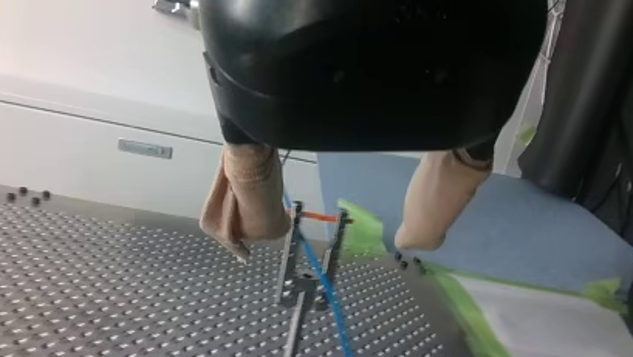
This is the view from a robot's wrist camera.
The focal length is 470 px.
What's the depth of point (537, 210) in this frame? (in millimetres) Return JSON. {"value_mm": 1068}
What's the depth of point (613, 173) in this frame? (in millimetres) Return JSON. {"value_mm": 1079}
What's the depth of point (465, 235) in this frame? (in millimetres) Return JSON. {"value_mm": 862}
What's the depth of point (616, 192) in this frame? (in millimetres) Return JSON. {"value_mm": 1060}
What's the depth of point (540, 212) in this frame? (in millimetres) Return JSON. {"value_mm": 1063}
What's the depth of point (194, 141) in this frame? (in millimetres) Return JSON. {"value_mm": 1075}
